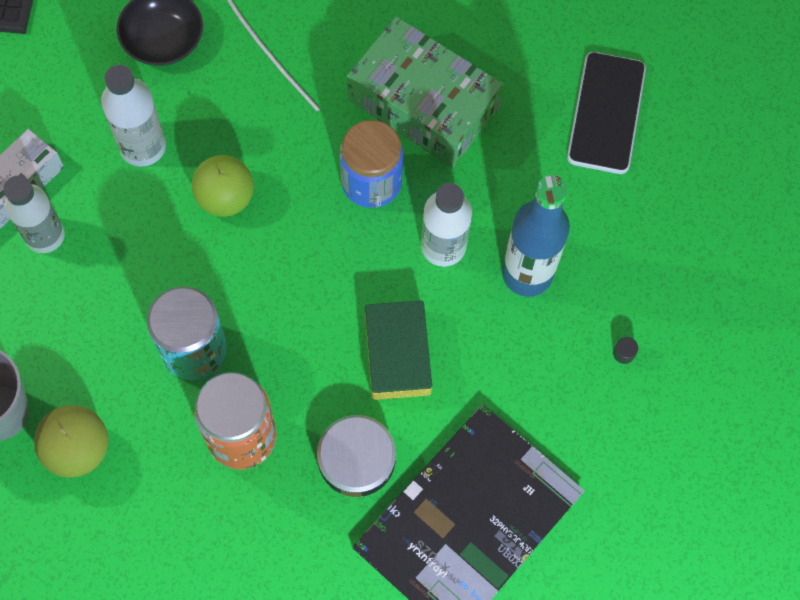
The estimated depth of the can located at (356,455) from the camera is one hundred forty-seven centimetres.
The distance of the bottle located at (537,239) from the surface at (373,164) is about twenty-one centimetres.
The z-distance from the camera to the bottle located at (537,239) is one hundred forty-three centimetres.
